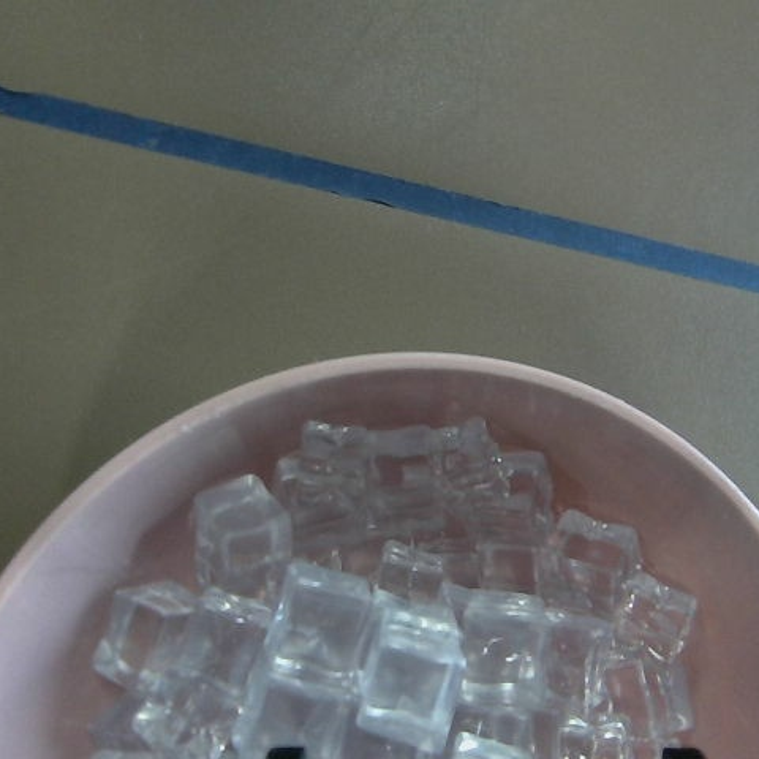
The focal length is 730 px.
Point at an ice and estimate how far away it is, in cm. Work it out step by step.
Pixel: (244, 528)
Opposite edges: (242, 476), (242, 593)
Span in the image = 593 - 476 = 117 px
Physical span ≈ 3.2 cm
Distance from the camera = focal length × physical span / span in the image = 730 × 3.2 / 117 = 20.0 cm
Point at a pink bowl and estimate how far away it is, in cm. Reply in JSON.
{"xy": [22, 694], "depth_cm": 17.1}
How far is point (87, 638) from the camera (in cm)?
19.4
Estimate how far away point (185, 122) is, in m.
0.244
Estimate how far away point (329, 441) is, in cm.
20.3
